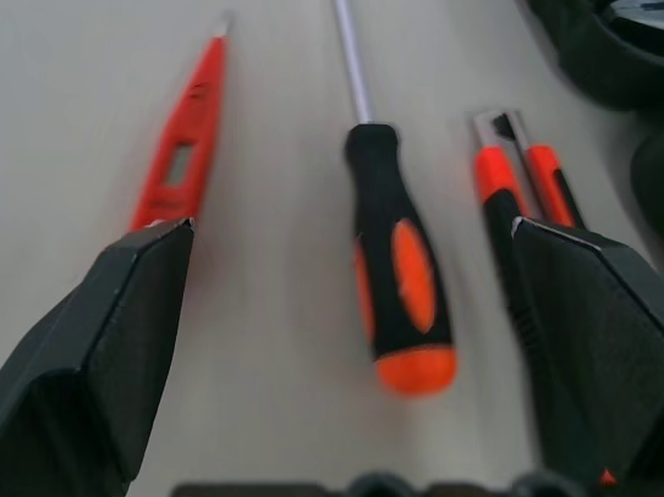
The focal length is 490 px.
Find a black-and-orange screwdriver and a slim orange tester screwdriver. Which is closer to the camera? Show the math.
Black-and-orange screwdriver: pixel (396, 247), depth: about 14.3 cm
Slim orange tester screwdriver: pixel (185, 136), depth: about 16.9 cm
Compare the depths: 14.3 < 16.9
Closer: black-and-orange screwdriver
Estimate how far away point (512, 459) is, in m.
0.136
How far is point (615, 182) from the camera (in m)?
0.186
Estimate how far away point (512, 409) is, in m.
0.142
